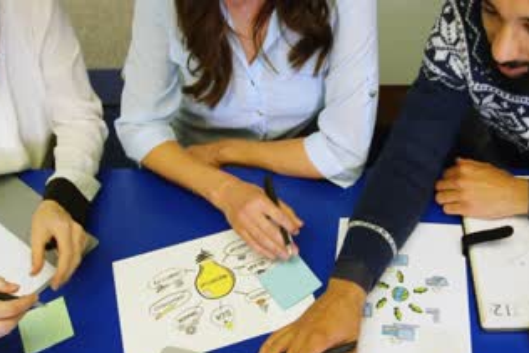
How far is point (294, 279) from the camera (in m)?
1.059
